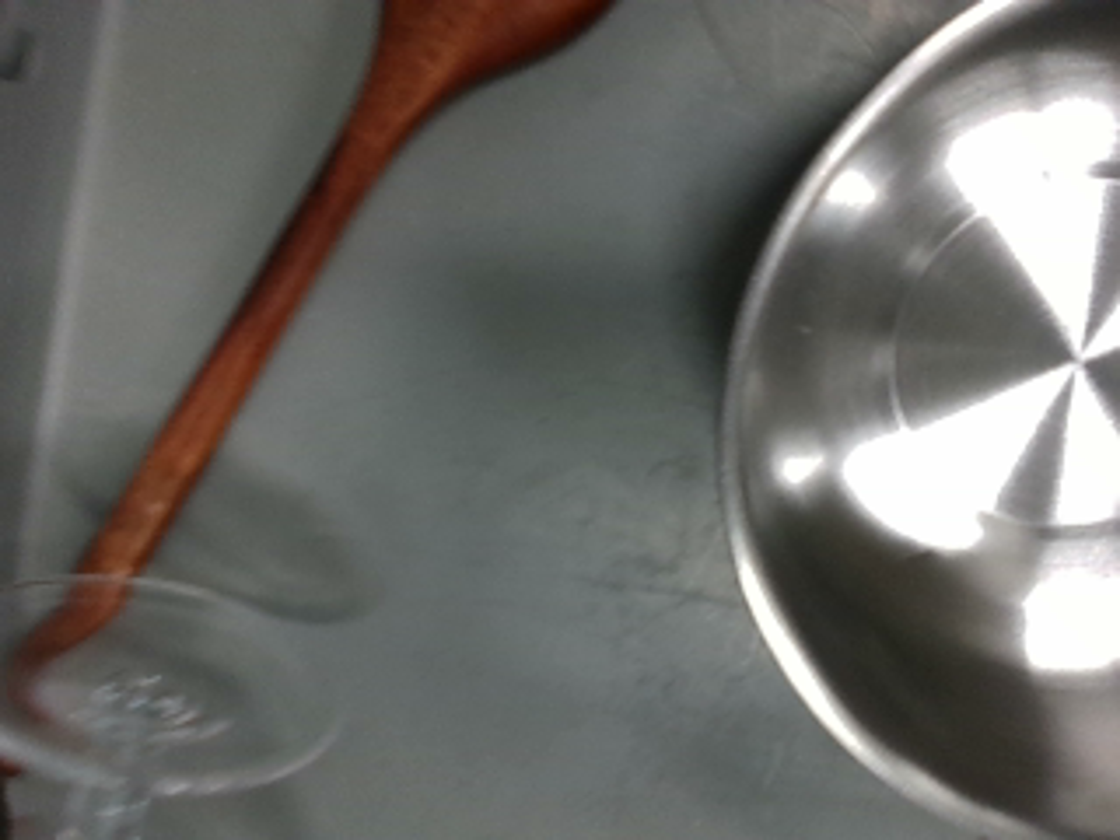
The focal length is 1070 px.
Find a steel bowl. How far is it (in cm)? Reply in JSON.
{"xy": [964, 404], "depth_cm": 18.8}
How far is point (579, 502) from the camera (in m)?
0.20
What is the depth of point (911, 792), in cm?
14.6
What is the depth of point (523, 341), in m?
0.20
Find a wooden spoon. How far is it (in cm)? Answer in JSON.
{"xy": [299, 281], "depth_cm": 19.4}
